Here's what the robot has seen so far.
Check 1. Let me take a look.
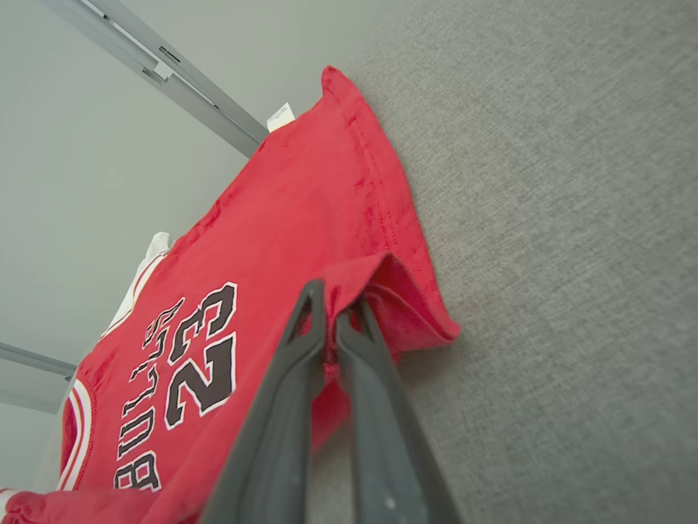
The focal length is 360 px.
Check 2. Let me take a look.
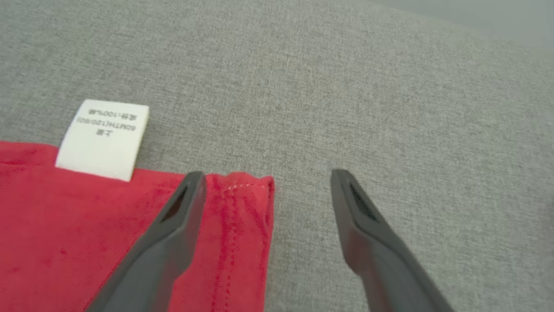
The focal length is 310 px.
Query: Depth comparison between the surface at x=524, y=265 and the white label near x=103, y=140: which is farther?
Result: surface at x=524, y=265
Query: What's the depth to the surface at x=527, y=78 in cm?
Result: 22.3
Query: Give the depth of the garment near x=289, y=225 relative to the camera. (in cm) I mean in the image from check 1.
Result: 23.3
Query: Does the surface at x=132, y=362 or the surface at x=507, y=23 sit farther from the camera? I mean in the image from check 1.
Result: surface at x=132, y=362
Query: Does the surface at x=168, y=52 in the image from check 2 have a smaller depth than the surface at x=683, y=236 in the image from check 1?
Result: No.
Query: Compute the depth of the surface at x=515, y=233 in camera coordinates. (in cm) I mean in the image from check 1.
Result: 13.9
